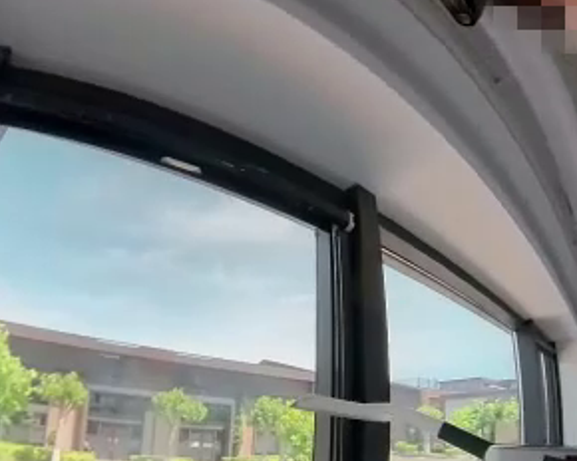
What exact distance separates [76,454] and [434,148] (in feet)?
3.159

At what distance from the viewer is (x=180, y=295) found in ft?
1.811

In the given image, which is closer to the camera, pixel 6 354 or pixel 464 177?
pixel 6 354

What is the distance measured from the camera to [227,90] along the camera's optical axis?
631mm

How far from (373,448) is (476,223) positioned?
30.87 inches

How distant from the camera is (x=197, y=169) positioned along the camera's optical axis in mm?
601

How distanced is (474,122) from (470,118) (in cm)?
2.2

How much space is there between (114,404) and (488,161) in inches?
49.18

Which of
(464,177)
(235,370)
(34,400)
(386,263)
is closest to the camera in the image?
(34,400)

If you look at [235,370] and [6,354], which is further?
[235,370]

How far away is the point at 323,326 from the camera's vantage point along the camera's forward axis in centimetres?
67.4

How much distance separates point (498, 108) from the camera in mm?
872

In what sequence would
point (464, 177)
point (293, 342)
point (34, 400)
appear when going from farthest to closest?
point (464, 177), point (293, 342), point (34, 400)

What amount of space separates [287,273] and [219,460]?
450 millimetres

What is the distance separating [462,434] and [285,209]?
0.562m

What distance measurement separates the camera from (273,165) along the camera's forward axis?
75.4 centimetres

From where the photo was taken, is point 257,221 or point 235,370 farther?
point 257,221

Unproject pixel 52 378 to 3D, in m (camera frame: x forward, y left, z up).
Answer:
(0.354, 0.379, -0.212)

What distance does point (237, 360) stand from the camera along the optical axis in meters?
0.552

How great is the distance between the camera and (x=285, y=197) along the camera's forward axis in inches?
27.19

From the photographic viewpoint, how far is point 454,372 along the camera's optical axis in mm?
1032

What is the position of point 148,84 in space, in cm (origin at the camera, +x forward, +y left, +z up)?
(60.4, 27.9, 32.1)

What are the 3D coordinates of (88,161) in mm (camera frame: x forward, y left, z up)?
(579, 409, 168)
